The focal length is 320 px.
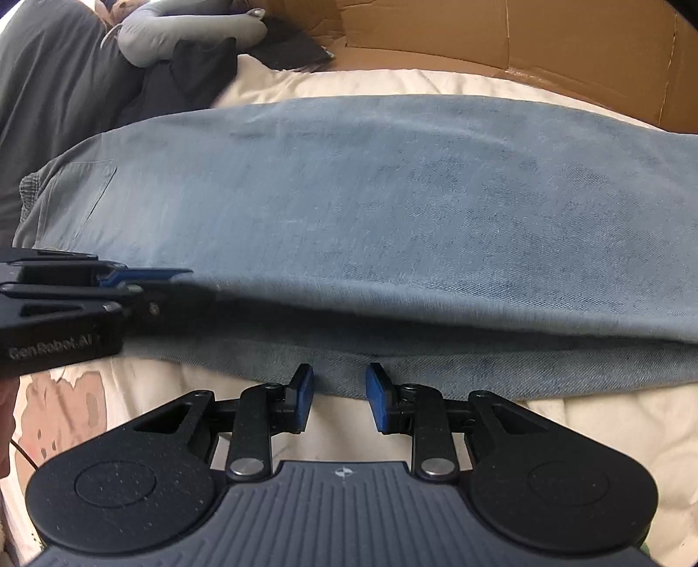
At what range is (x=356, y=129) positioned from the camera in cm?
24.5

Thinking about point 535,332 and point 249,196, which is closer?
point 535,332

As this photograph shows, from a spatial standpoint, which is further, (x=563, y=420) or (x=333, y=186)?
(x=333, y=186)

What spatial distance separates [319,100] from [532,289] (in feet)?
0.81

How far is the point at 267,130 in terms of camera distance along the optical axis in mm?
275

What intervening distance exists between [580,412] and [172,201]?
36.4 cm

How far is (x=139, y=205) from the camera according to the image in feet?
0.98

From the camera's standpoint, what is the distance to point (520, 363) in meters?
0.12

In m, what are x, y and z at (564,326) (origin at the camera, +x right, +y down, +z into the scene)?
(0.097, 0.016, 0.117)

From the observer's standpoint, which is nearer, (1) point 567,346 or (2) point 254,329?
(1) point 567,346

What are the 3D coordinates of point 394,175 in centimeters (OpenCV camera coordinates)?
(3.7, -8.2, 22.1)

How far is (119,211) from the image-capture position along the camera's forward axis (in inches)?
11.94

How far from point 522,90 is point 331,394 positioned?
338mm

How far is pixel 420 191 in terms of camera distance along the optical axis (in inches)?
8.22

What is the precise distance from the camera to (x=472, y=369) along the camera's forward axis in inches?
5.15

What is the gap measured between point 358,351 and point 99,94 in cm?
60.0

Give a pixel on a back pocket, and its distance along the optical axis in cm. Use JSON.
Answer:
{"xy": [74, 196], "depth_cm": 35.3}

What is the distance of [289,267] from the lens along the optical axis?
0.21 m
